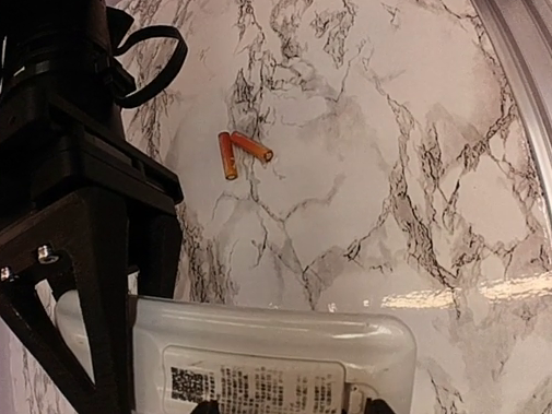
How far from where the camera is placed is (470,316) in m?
0.189

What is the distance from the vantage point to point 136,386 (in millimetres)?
106

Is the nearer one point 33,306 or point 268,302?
point 33,306

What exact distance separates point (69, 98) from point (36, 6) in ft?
0.189

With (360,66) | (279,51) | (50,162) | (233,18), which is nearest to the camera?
(50,162)

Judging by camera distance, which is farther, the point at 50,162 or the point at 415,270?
the point at 415,270

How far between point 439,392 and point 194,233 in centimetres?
22.6

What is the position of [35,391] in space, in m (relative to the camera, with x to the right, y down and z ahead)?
(-0.349, 0.258, 0.407)

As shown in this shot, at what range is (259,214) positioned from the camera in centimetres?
28.0

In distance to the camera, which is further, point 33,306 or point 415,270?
point 415,270

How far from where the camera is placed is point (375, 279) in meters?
0.224

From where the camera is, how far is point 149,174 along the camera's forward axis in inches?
5.96

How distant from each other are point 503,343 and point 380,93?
188 mm

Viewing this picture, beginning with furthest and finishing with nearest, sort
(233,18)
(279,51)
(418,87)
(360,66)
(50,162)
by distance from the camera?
(233,18), (279,51), (360,66), (418,87), (50,162)

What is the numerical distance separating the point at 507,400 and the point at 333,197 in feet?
0.575

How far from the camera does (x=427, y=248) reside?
21.3cm

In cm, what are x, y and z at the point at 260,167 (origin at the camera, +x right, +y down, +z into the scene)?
(-1.2, -3.1, 29.1)

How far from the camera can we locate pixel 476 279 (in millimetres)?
193

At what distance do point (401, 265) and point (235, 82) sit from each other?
0.223m

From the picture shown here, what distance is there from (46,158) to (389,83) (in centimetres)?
23.1

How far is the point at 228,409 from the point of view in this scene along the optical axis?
0.098 m

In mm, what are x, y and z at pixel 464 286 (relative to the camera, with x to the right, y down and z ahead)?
(111, 46, 196)

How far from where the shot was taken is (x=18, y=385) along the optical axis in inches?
17.35
